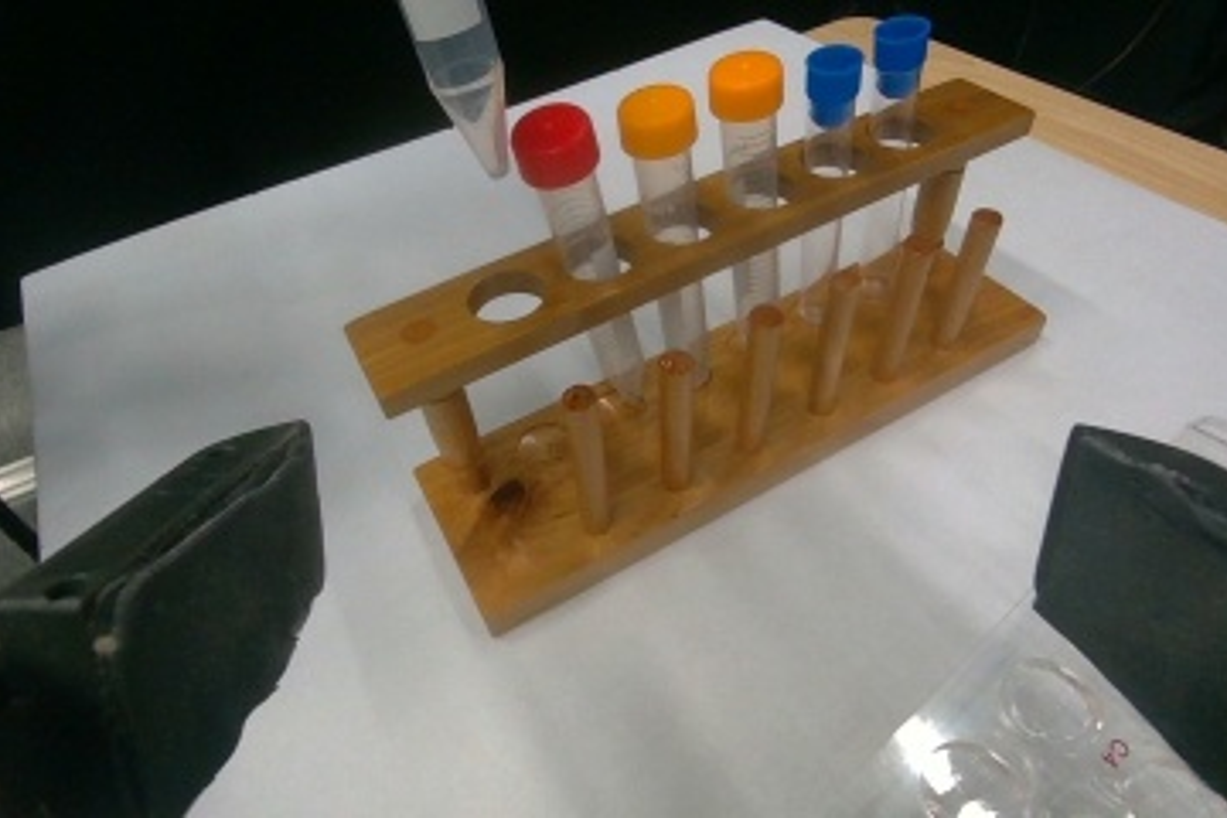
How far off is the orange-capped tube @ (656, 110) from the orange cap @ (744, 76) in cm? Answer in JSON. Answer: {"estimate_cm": 3.0}
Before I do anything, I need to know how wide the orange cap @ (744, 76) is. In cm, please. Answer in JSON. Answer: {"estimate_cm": 1.9}
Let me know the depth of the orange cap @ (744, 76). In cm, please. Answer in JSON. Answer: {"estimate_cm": 20.3}
